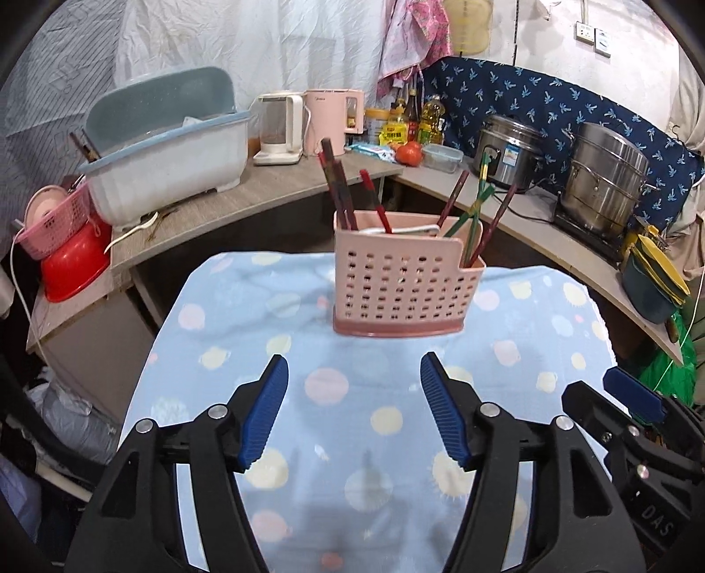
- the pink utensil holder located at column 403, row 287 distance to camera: 30.8cm
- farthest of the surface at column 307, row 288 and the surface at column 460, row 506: the surface at column 307, row 288
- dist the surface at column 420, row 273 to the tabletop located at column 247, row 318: 23.7cm
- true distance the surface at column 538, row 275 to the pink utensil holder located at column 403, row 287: 34.2cm
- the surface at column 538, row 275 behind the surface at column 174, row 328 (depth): 12.1cm
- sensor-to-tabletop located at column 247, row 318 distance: 35.6cm
